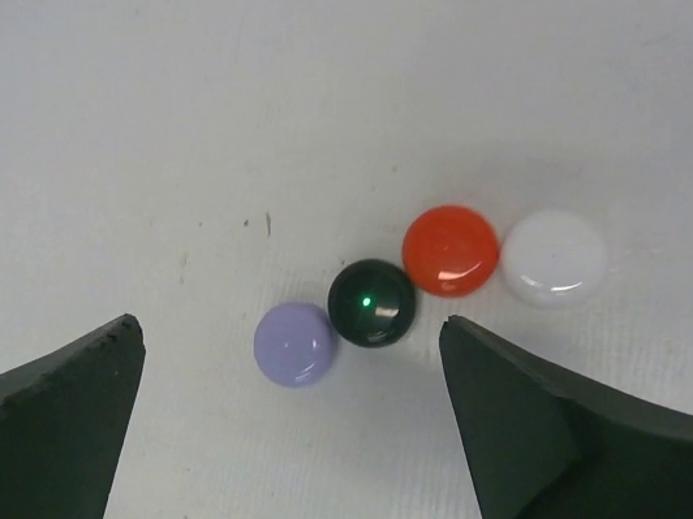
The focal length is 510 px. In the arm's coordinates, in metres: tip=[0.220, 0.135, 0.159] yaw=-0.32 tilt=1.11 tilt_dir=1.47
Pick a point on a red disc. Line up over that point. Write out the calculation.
Red disc: at (450, 245)
Spot straight below the gripper: (392, 341)
Gap right in the picture ~ 0.033 m
Gap up in the picture ~ 0.048 m
Picture right, in the arm's axes = (cos(yaw), sin(yaw)) = (cos(-0.32), sin(-0.32)) = (0.949, -0.315)
Picture up, in the arm's axes = (-sin(yaw), cos(yaw)) = (0.315, 0.949)
Move = gap right * picture right + gap up * picture up = 0.033 * (0.949, -0.315) + 0.048 * (0.315, 0.949) = (0.046, 0.035) m
New position = tip + move = (0.220, 0.135) + (0.046, 0.035) = (0.266, 0.170) m
Length of the move = sqrt(0.046**2 + 0.035**2) = 0.058 m
Already lined up (within 0.02 m)? 0.058 >= 0.02, so no
